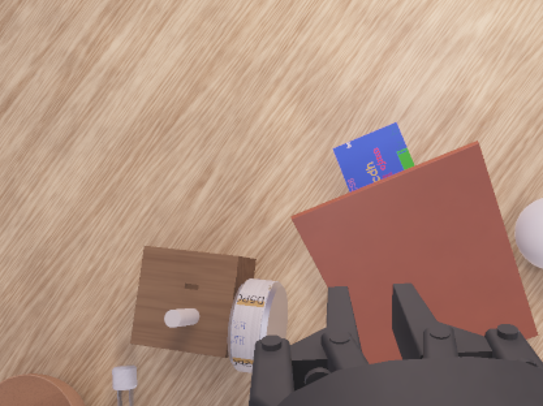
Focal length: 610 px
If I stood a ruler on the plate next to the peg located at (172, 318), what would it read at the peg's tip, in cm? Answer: about 4 cm
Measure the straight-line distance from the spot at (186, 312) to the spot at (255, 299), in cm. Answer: about 6 cm
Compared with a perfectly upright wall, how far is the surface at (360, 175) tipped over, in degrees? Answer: about 90°
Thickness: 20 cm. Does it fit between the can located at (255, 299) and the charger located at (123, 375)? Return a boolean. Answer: false
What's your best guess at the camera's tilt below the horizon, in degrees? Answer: about 73°
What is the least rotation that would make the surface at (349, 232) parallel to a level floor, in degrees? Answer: about 42°
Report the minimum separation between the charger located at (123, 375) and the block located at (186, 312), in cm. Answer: about 3 cm
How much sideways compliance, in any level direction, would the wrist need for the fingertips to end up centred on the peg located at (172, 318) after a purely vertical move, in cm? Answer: about 20 cm
